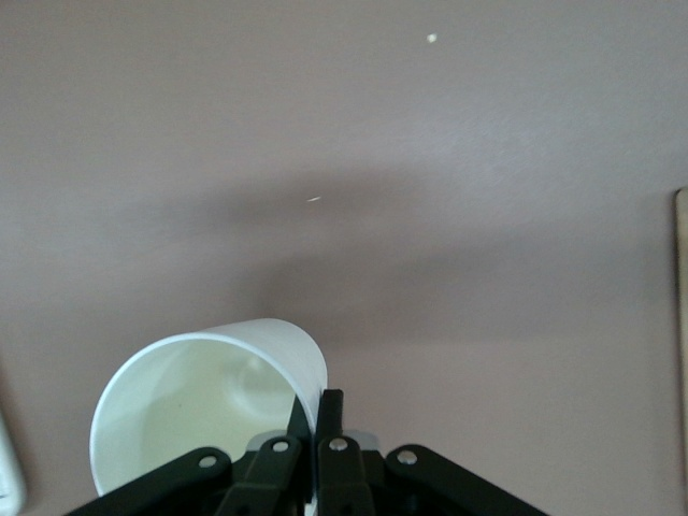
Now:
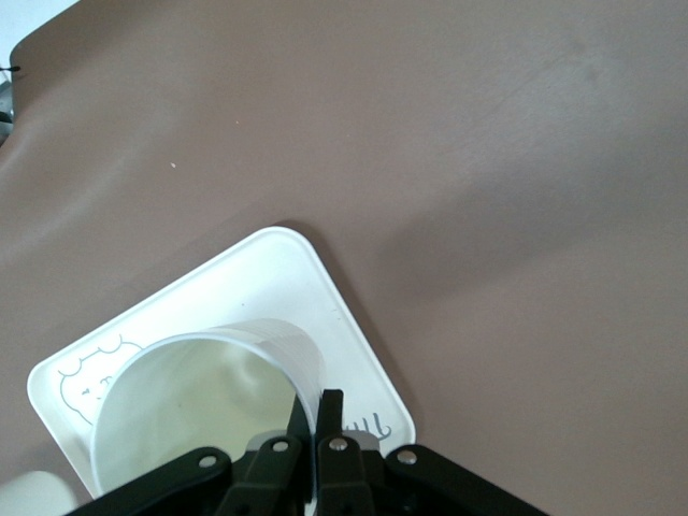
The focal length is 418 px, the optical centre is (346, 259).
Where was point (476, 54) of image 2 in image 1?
[132, 202]
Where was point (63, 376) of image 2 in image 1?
out of view
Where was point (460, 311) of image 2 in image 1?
[81, 414]
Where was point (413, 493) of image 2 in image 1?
on the gripper
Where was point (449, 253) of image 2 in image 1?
[80, 363]
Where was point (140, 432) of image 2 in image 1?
moved
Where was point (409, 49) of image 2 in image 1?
[76, 175]
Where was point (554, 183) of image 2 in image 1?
hidden
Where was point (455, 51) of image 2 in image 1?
[115, 192]
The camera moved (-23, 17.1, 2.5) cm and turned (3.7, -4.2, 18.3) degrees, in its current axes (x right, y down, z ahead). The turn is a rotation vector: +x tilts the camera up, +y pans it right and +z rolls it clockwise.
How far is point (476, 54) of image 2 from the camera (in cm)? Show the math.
In image 1: (132, 202)
Lens distortion: small
Without the rotation = (132, 202) rotated by (-3.7, 4.2, -18.3) degrees = (167, 293)
Shift in x = 167 - 476 = -309 px
Pixels from centre = 167 - 346 = -179 px
Depth = (focal length * move right - pixels from centre * move ahead) / shift = (418 * (-23) - (-179) * 2.5) / (-309) = (-9614 - (-447.5)) / (-309) = -9166.5 / (-309) = 29.7 cm
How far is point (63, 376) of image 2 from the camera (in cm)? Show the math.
In image 1: out of view, so can't triangulate
Depth by eye ≈ 38.6 cm
